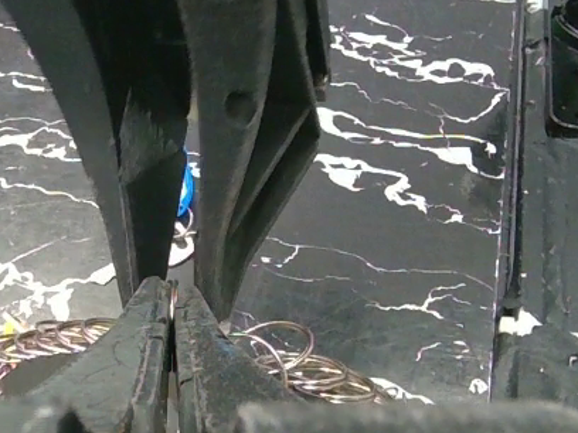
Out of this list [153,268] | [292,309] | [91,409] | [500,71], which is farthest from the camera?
[500,71]

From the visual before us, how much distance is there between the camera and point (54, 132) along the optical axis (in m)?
0.360

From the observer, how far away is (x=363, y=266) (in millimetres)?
299

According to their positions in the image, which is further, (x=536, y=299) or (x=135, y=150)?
(x=536, y=299)

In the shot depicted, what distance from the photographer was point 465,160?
1.142ft

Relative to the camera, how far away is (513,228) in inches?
12.57

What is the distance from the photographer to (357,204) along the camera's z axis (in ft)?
1.067

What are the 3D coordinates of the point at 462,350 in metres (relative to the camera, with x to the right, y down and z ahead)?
(0.071, 0.056, 0.272)

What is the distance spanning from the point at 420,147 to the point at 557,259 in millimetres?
90

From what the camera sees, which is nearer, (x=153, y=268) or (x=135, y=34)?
(x=135, y=34)

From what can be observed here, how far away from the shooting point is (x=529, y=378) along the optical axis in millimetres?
269

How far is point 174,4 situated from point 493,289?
0.201 metres

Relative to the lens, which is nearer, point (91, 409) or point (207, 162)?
point (91, 409)

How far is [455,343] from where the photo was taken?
0.899 feet

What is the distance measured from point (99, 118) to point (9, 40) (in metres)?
0.328

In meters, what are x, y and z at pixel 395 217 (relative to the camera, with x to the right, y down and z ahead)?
(0.052, 0.000, 0.320)

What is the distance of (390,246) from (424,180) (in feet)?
0.164

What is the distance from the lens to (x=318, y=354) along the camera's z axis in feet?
0.876

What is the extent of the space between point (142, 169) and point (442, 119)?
23.5cm

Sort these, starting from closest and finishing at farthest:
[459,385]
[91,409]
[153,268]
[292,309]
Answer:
[91,409] → [153,268] → [459,385] → [292,309]

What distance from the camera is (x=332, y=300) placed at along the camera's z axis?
28.5 centimetres

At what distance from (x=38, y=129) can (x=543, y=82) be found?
1.007 ft

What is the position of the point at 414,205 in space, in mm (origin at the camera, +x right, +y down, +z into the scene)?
(61, -5, 325)
